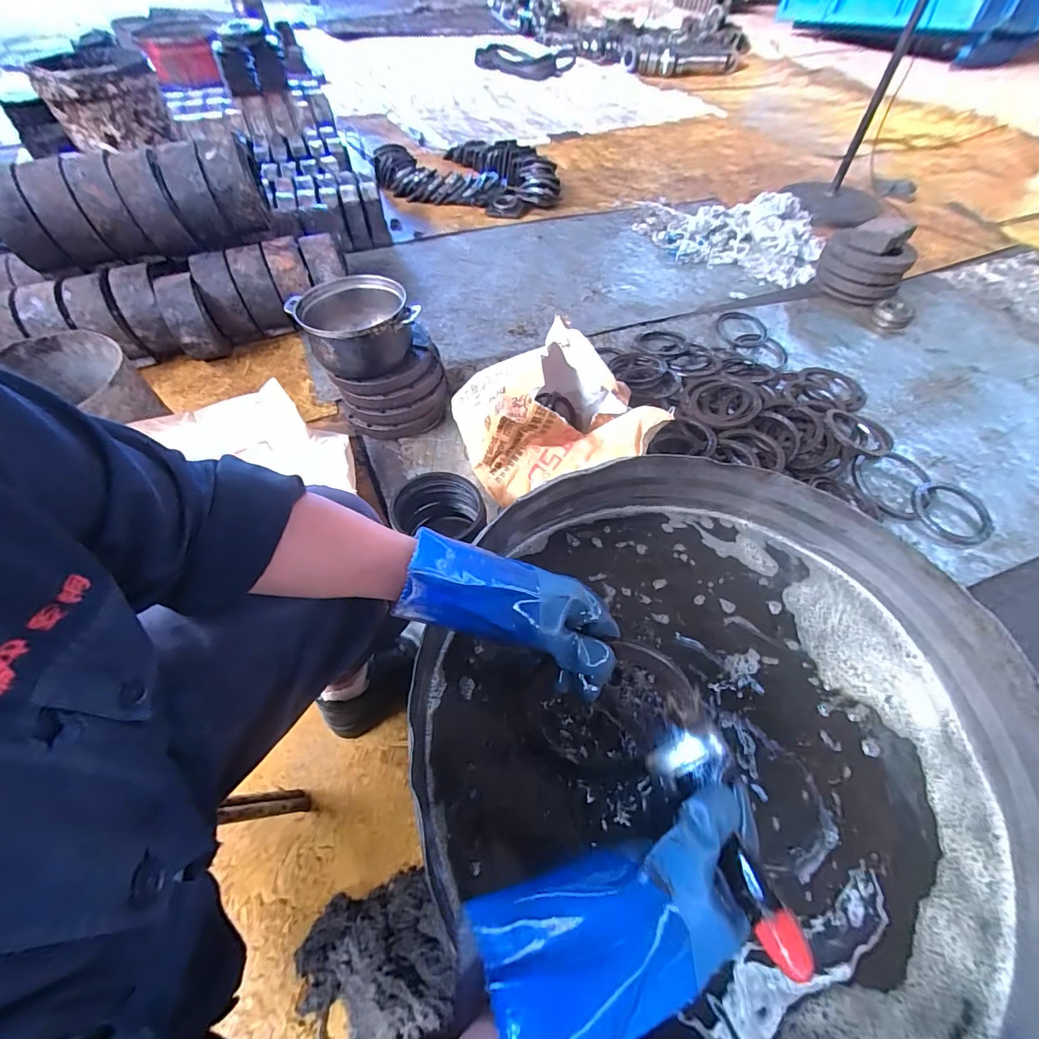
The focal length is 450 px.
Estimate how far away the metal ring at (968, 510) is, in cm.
93.0
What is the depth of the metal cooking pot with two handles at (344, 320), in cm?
94.8
